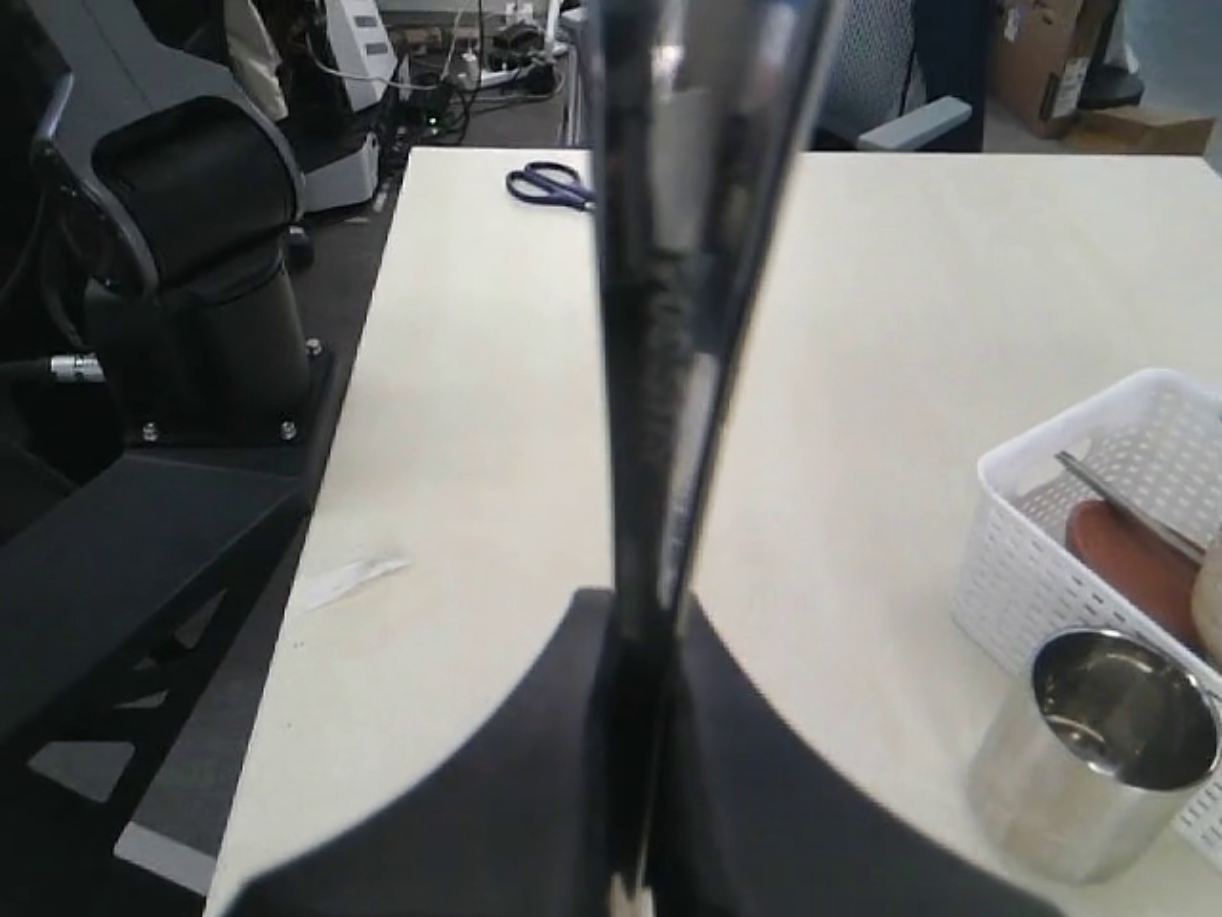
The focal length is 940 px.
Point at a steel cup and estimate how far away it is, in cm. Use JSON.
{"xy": [1091, 772], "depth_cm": 31.7}
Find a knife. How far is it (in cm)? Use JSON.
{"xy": [1127, 503], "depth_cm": 45.5}
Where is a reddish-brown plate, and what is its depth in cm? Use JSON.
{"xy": [1146, 554], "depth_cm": 43.6}
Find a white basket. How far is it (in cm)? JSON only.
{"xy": [1070, 499], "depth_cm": 45.7}
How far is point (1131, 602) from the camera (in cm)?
39.9
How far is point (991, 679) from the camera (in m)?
0.439
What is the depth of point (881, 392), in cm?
59.2
